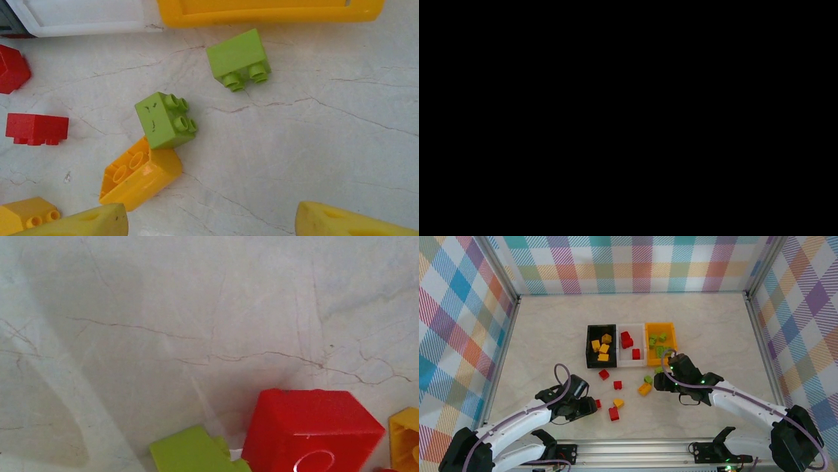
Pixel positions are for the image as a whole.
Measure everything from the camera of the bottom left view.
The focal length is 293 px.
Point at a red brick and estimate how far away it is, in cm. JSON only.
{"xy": [312, 441], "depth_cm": 8.0}
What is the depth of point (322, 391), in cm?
9.5
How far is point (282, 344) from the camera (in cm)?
10.3
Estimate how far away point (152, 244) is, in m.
0.081
